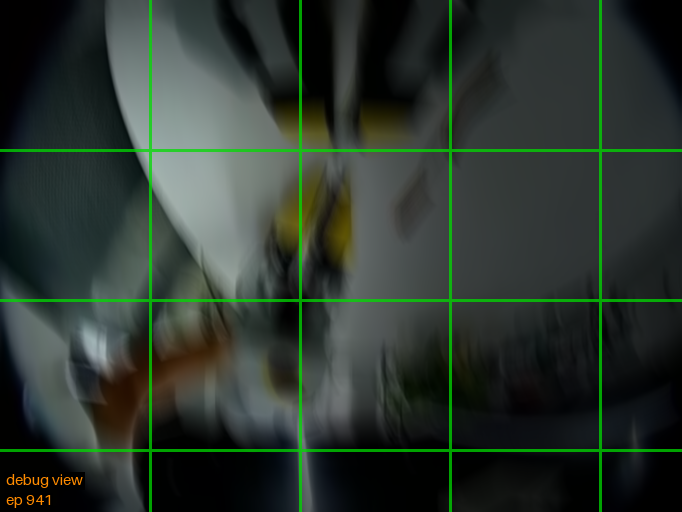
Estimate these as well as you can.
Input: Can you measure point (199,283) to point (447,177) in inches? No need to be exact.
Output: 118 inches
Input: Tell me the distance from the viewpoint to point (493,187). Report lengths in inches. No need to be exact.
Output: 6 inches
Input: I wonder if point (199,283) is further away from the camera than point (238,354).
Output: Yes
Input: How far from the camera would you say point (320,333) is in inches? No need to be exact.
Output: 7 inches
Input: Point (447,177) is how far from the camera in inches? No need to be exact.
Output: 6 inches
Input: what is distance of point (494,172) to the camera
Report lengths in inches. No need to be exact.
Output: 6 inches
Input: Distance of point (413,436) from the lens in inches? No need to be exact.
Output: 153 inches
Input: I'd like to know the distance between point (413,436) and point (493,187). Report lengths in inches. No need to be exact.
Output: 231 inches
